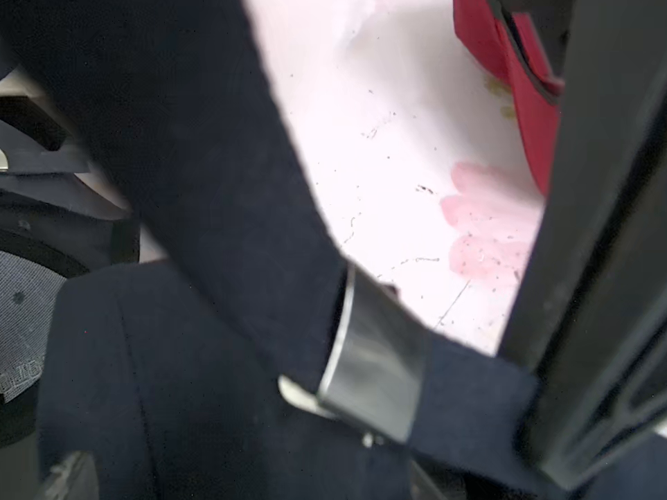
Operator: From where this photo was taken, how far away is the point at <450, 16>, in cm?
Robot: approx. 50 centimeters
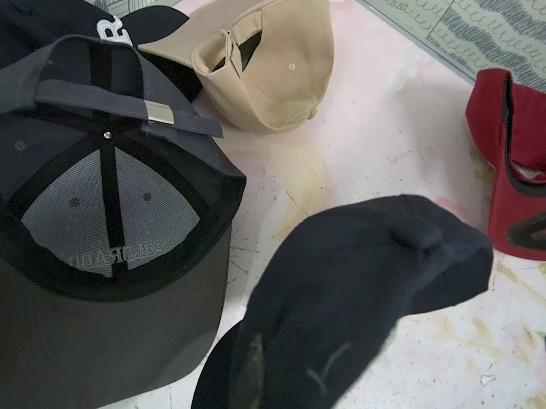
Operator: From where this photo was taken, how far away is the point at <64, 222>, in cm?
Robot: approx. 27 centimeters
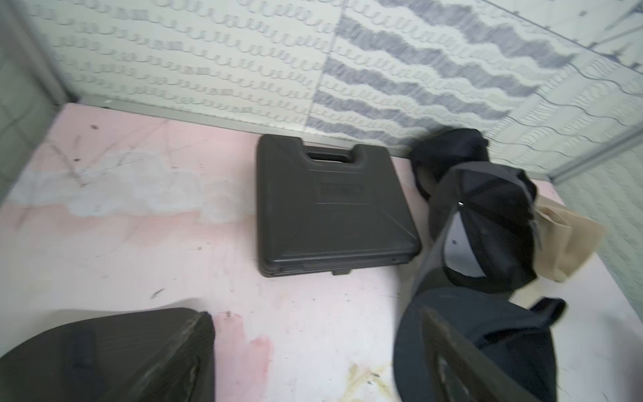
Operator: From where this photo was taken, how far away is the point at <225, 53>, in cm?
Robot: approx. 33 centimeters
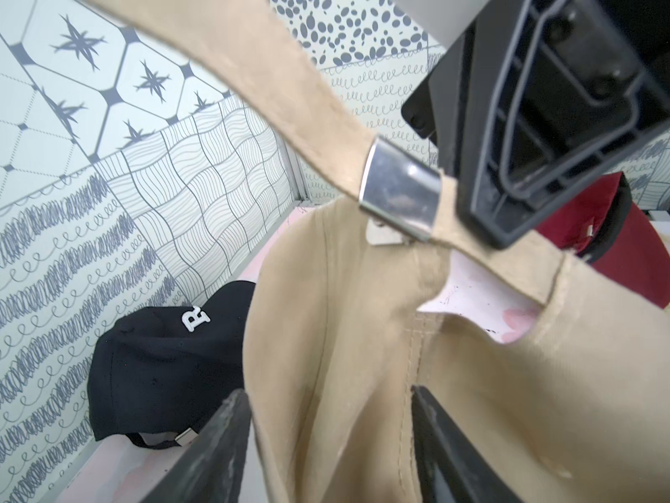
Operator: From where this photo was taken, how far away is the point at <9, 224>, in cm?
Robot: approx. 29 centimeters
